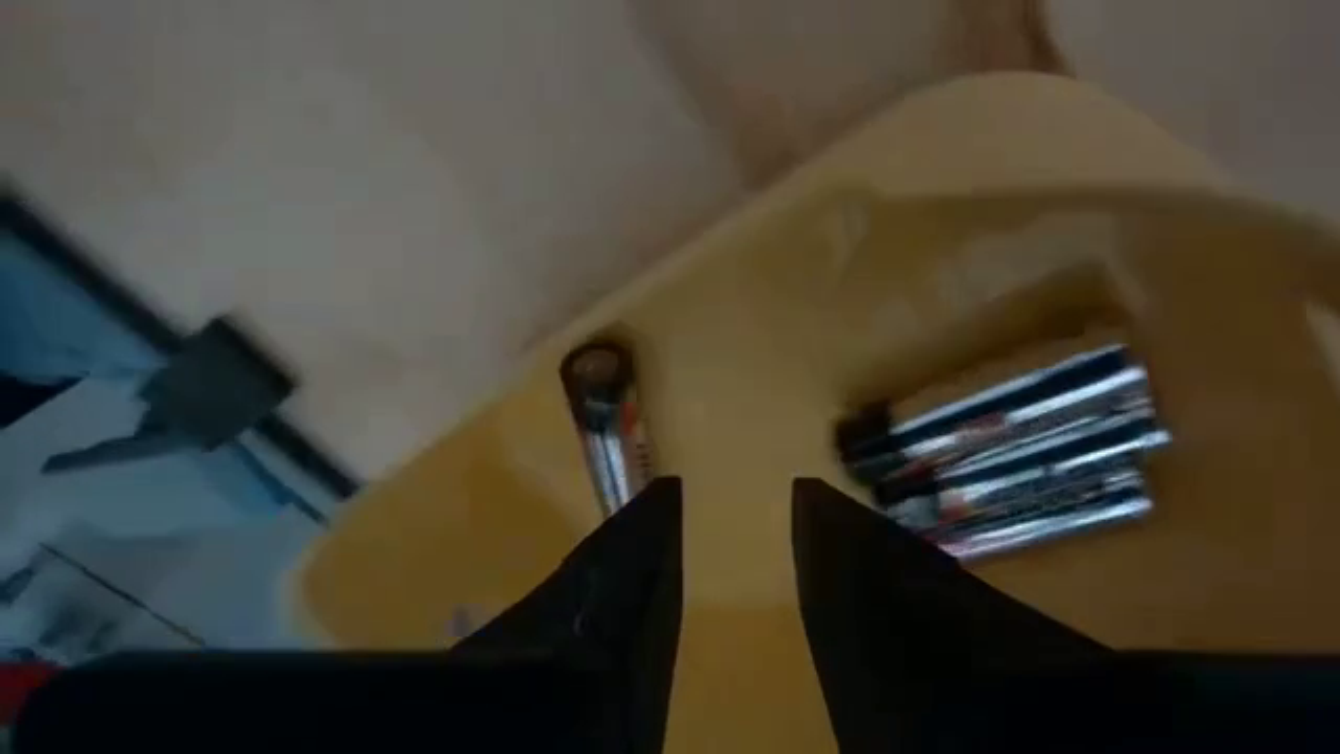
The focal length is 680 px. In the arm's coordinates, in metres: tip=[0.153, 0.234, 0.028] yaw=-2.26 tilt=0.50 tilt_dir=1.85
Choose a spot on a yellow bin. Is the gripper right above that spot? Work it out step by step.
Yellow bin: at (1012, 227)
Going straight down, the gripper lands at: (782, 363)
Error right in the image ~ 0.031 m
Error up in the image ~ 0.035 m
Image right, in the arm's axes = (cos(yaw), sin(yaw)) = (cos(-2.26), sin(-2.26)) = (-0.636, -0.772)
Image up, in the arm's axes = (-sin(yaw), cos(yaw)) = (0.772, -0.636)
Move = error right * image right + error up * image up = 0.031 * (-0.636, -0.772) + 0.035 * (0.772, -0.636) = (0.007, -0.046) m
New position = tip + move = (0.153, 0.234) + (0.007, -0.046) = (0.160, 0.188) m
Distance to move = sqrt(0.007**2 + (-0.046)**2) = 0.047 m
Lined up (within 0.02 m)? 0.047 >= 0.02, so no
